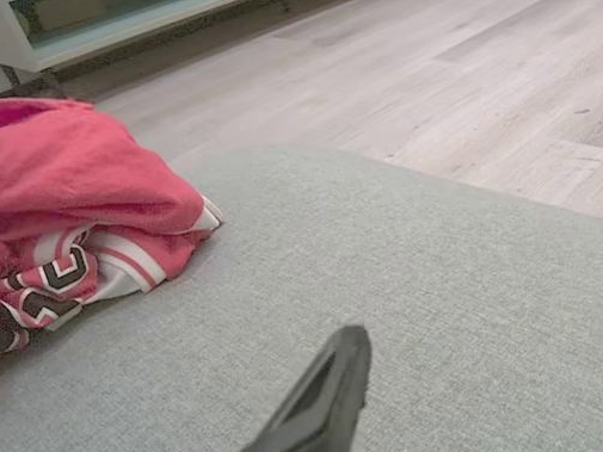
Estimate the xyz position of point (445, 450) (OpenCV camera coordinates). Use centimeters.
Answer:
(5.3, 8.6, 21.4)

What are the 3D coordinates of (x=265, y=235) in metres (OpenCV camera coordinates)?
(-0.021, 0.007, 0.406)

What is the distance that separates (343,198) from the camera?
438mm

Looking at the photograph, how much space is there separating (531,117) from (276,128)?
639 millimetres

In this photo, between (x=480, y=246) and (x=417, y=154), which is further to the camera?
(x=417, y=154)

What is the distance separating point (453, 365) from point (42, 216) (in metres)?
0.244

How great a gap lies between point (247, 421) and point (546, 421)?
127 mm

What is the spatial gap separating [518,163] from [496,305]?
94.9cm

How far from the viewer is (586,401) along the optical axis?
8.34 inches

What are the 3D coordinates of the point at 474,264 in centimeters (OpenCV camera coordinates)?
(9.3, 2.0, 31.7)

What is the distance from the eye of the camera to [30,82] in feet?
7.337

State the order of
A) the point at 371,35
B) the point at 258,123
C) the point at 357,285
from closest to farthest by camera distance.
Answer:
1. the point at 357,285
2. the point at 258,123
3. the point at 371,35

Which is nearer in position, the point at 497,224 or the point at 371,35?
the point at 497,224

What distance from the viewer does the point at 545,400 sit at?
0.218 meters

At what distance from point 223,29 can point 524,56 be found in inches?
50.66

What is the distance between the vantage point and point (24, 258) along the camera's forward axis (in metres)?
0.372

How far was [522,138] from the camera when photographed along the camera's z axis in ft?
4.047

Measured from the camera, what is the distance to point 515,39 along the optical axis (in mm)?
1765

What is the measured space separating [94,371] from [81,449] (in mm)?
51

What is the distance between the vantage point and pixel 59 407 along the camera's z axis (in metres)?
0.313

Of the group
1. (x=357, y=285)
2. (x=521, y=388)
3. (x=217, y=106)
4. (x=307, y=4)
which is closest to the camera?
(x=521, y=388)

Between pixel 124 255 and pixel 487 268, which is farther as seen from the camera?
pixel 124 255

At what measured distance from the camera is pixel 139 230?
0.391 metres
